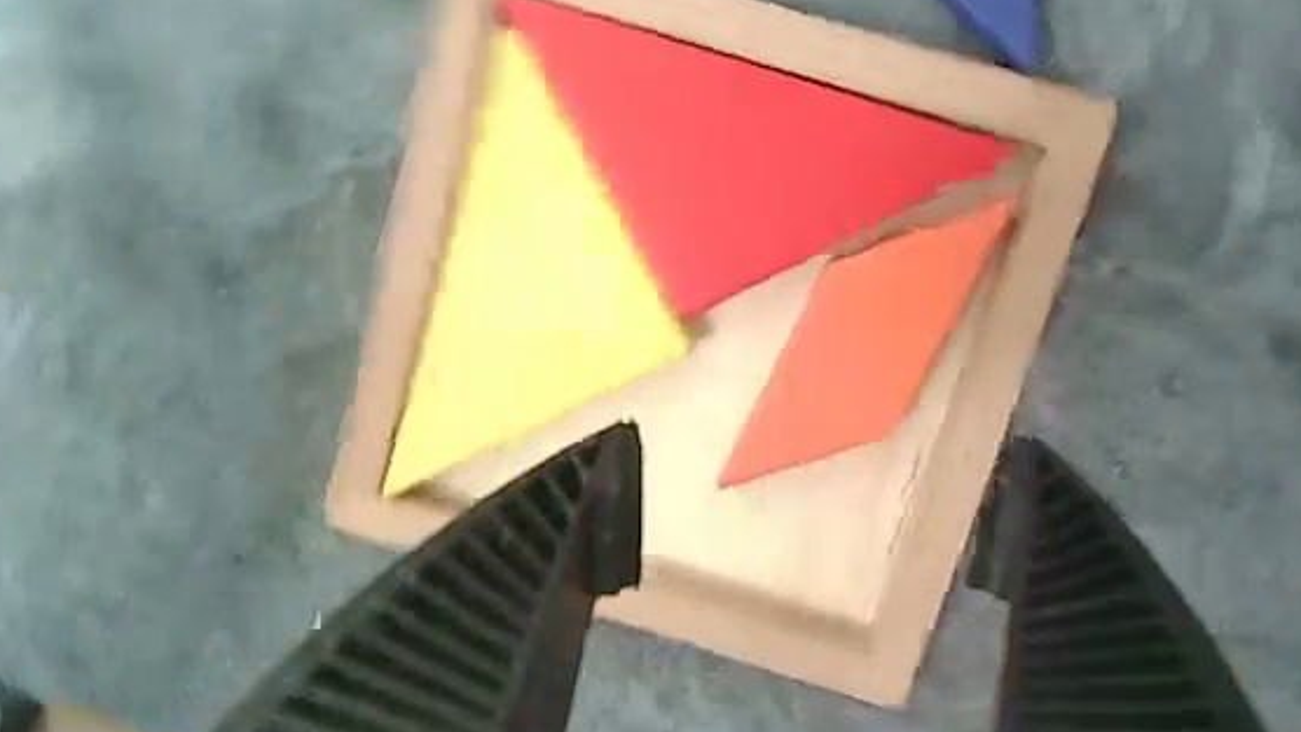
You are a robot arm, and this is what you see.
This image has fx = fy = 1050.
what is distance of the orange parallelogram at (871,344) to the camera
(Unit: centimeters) 19.4 centimeters
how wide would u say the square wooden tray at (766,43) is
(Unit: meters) 0.124 meters
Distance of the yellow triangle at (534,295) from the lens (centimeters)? 20.0 centimeters
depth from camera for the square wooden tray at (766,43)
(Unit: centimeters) 18.7 centimeters
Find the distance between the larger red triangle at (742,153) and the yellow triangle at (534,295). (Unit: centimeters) 4.8 centimeters
